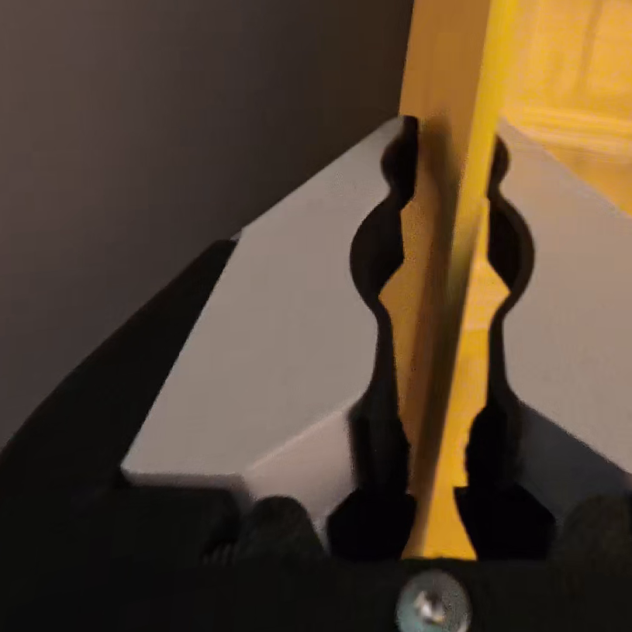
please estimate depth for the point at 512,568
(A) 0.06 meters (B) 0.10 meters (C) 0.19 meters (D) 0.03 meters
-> (A)
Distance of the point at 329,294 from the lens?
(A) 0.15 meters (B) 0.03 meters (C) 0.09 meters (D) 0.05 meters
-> (C)
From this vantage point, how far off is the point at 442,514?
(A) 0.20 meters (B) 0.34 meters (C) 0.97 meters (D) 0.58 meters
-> (A)
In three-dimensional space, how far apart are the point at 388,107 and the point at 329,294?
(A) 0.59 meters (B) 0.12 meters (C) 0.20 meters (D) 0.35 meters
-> (B)
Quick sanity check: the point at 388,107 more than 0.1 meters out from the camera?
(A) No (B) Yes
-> (B)
